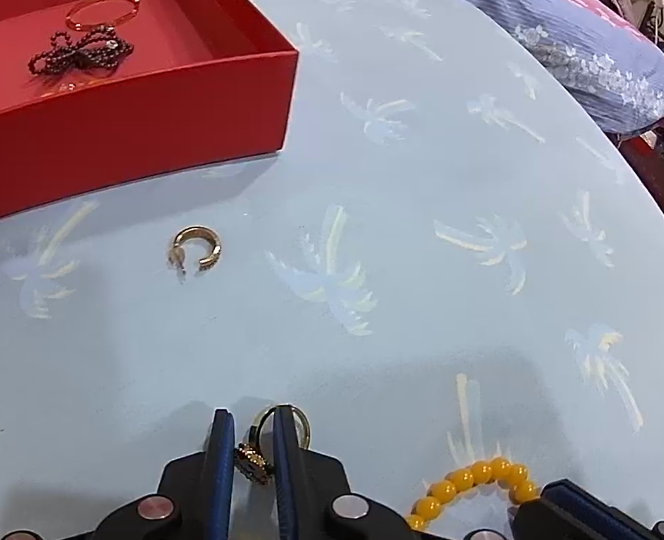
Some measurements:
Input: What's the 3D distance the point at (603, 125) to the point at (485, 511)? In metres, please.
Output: About 0.666 metres apart.
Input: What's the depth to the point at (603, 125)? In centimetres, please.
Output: Maybe 58.4 centimetres.
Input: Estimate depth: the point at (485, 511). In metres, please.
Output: I'd estimate 0.127 metres.
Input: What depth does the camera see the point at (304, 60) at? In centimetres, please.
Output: 25.1 centimetres.
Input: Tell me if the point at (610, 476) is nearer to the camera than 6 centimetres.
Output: No
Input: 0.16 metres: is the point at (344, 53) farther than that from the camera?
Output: Yes
